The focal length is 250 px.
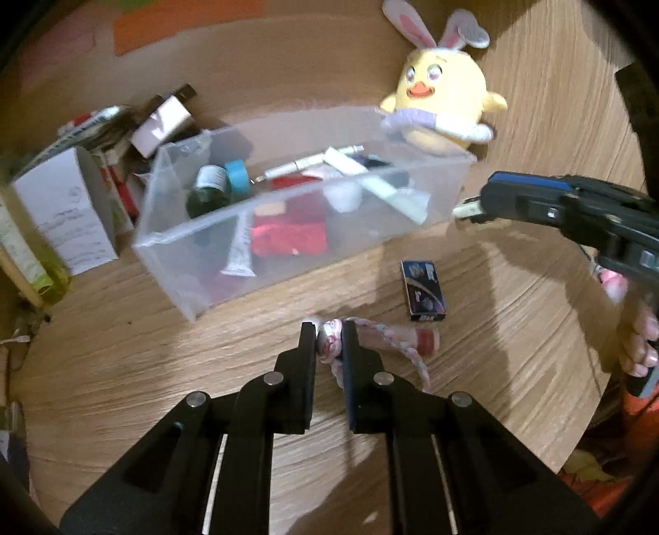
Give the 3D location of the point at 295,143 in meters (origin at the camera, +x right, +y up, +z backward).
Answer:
(-0.039, 0.141, -0.264)

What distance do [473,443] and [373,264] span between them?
0.159m

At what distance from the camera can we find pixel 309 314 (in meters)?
0.168

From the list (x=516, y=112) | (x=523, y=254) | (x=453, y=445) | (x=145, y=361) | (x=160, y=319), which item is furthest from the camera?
(x=516, y=112)

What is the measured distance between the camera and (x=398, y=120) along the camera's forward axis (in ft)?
0.806

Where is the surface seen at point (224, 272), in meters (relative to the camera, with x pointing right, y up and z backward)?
(-0.066, -0.004, -0.149)

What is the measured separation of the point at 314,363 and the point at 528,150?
413 mm

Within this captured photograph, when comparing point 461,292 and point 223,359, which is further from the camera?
point 461,292

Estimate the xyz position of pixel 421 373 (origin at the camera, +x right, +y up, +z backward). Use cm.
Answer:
(5.5, -6.4, -13.5)

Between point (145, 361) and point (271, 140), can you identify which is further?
point (271, 140)

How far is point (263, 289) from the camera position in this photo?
7.14 inches

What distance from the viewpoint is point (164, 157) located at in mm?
187

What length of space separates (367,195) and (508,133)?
333 millimetres

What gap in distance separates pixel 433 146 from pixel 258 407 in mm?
257

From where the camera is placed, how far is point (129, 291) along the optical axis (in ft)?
0.573

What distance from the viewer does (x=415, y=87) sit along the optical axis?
0.913 feet

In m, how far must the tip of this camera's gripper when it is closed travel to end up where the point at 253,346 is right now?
0.055

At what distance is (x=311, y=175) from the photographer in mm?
272

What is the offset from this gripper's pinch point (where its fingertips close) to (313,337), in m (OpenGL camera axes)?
(-0.007, 0.004, 0.025)

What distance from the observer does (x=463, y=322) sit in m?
0.161

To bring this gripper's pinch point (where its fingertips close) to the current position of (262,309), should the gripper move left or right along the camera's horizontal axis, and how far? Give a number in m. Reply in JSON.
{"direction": "left", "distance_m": 0.046}

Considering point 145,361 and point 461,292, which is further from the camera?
point 461,292

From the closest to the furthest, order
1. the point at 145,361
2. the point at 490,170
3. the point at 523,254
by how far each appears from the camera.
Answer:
the point at 145,361
the point at 523,254
the point at 490,170

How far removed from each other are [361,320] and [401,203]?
93 mm

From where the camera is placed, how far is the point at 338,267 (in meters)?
0.196

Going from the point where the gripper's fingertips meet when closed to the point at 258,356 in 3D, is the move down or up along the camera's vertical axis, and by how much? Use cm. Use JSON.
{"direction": "down", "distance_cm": 2.1}
